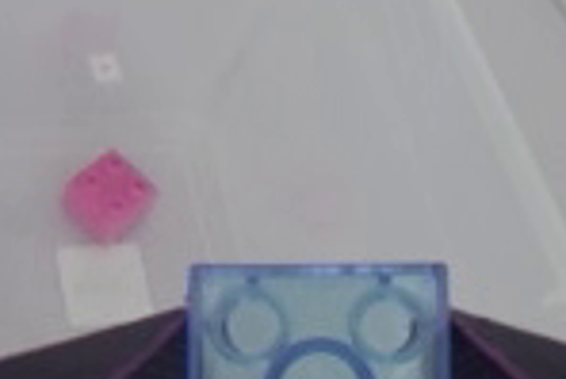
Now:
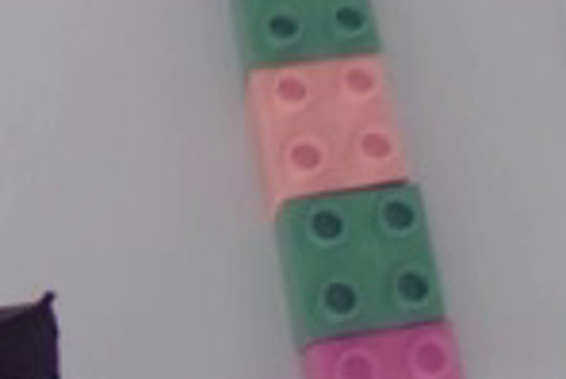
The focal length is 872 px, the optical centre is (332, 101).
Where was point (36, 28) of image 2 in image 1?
out of view
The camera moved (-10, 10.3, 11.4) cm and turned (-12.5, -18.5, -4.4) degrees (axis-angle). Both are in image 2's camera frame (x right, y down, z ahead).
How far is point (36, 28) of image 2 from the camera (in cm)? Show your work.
Match in image 1: out of view, so can't triangulate
Depth by eye ≈ 21.7 cm
